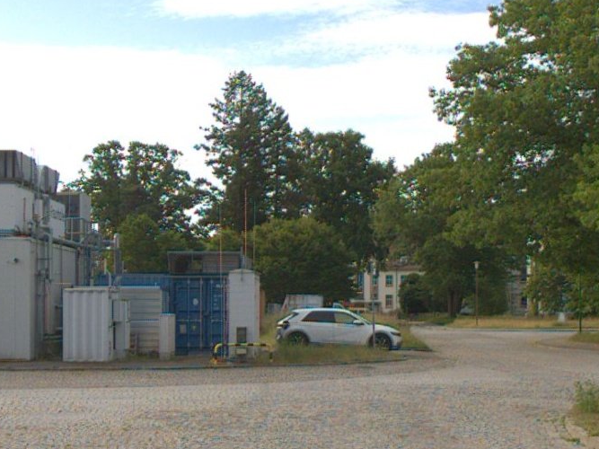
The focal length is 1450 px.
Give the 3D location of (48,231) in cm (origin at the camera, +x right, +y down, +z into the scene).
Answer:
(-766, 19, 4410)

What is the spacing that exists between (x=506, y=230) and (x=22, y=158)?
2979cm

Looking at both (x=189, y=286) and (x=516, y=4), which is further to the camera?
(x=516, y=4)

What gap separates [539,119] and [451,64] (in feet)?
27.0

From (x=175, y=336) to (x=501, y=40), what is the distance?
31711mm

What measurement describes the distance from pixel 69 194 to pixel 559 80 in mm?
21391

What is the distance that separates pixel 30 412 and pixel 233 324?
22.6 meters

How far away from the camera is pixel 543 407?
26501 millimetres

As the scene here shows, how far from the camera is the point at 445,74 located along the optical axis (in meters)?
70.7

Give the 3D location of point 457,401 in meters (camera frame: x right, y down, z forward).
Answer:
(2.96, 3.18, 27.22)

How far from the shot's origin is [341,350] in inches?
1880

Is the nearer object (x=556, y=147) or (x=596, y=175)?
(x=596, y=175)

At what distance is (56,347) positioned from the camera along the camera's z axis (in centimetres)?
4398

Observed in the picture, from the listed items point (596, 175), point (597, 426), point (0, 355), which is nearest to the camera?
point (597, 426)

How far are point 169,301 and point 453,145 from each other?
24244 millimetres

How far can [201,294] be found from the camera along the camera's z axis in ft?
158

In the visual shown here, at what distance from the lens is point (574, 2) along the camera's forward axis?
62731mm

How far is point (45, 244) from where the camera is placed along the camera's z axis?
44.4 metres

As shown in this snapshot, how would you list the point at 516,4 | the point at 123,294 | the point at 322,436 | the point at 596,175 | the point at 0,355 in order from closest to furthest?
the point at 322,436 → the point at 0,355 → the point at 123,294 → the point at 596,175 → the point at 516,4

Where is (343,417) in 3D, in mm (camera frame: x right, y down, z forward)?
(679, 2845, 22328)

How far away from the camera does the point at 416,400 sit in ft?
89.6

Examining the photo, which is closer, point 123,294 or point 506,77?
point 123,294

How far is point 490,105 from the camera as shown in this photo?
63.3m
